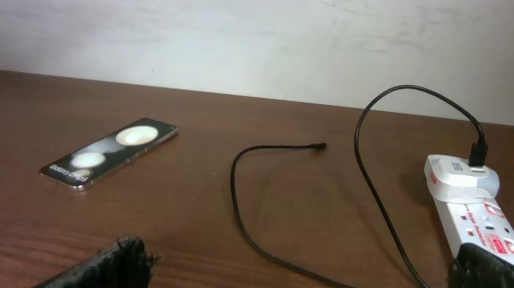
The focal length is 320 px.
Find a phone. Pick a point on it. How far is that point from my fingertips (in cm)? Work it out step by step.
Where the fingertips would meet: pixel (302, 256), depth ≈ 9.5 cm
Phone: pixel (82, 167), depth ≈ 39.4 cm
Ahead = object depth - fingertip depth = 39.4 - 9.5 = 29.9 cm
Right of the fingertips ≈ -27.2 cm
Down from the fingertips ≈ 0.1 cm
Total distance = sqrt(ahead^2 + right^2 + down^2) = sqrt(29.9^2 + (-27.2)^2 + 0.1^2) = 40.4 cm
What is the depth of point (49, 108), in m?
0.540
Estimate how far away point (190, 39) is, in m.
0.597
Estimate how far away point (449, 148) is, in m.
0.510
